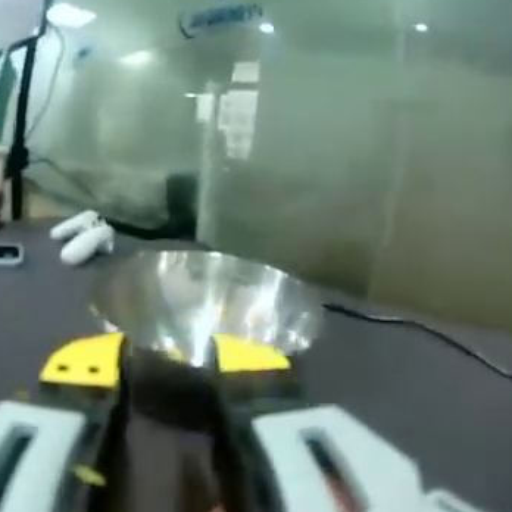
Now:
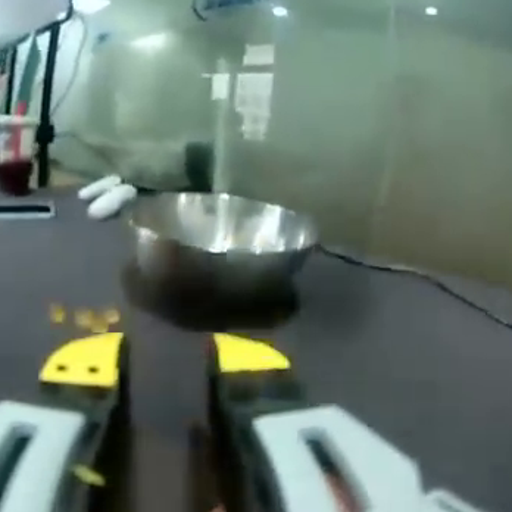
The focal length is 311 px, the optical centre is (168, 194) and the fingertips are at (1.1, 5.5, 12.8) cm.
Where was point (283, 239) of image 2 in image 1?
[282, 312]
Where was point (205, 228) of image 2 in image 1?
[190, 298]
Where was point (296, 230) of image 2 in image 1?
[298, 302]
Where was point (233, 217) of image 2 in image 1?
[223, 283]
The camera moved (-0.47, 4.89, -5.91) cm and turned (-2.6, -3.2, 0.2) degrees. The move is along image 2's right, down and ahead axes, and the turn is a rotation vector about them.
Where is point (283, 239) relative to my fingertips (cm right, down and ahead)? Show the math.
In image 1: (282, 312)
Lens distortion: too large to triangulate
Estimated depth: about 33.4 cm
Right of the camera: about 13.1 cm
Down from the camera: about 5.0 cm
Offset = (right, down, depth) - fingertips = (13.1, 5.0, 33.4) - (1.1, 5.5, 12.8) = (12.0, -0.5, 20.6) cm
Between the fingers? no
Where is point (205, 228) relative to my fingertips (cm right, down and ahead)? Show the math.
In image 1: (190, 298)
Lens distortion: small
With the camera's turn undone = (190, 298) rotated by (2.6, 3.2, -0.2) degrees = (207, 283)
Disparity in y = 283 - 228 = 55 px
Pixels from centre = 283 - 194 = 89 px
Depth = (focal length * move down - pixels from centre * move ahead) / disparity = (311 * 4.89 - 89 * (-5.91)) / 55 = (1520.79 - (-525.99)) / 55 = 2046.78 / 55 = 37.2 cm
Right of the camera = (x - centre x) * depth / focal length = (205 - 168) * 37.2 / 311 = 4.4 cm
Down from the camera = (y - centre y) * depth / focal length = (228 - 194) * 37.2 / 311 = 4.1 cm
Offset = (right, down, depth) - fingertips = (4.4, 4.1, 37.2) - (1.1, 5.5, 12.8) = (3.3, -1.4, 24.4) cm
Between the fingers? no
